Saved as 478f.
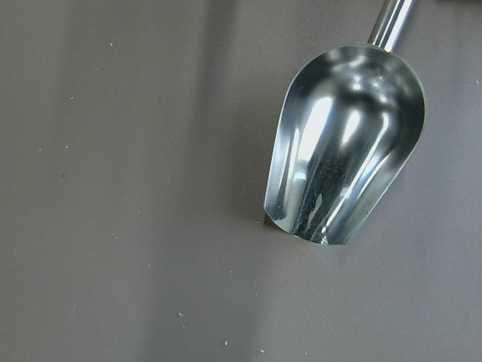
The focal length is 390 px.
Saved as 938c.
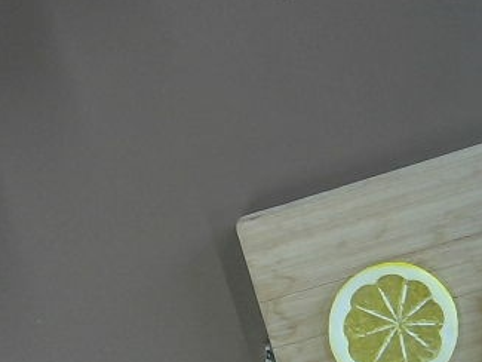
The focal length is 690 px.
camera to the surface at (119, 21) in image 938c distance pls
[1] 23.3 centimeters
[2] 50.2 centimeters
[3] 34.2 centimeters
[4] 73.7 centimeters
3
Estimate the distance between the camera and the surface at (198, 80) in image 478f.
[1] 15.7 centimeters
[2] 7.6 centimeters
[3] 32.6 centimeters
3
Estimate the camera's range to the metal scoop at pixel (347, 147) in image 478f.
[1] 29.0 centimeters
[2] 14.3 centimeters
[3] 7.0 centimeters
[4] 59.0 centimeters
1
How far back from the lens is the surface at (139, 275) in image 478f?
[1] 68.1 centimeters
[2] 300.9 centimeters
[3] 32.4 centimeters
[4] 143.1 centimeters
3
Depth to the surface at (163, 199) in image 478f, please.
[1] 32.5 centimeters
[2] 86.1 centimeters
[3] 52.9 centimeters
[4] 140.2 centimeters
1
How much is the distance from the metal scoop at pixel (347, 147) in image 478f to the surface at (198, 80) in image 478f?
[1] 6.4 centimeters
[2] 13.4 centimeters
2
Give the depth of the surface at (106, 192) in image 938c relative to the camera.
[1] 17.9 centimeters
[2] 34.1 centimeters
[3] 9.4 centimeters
2
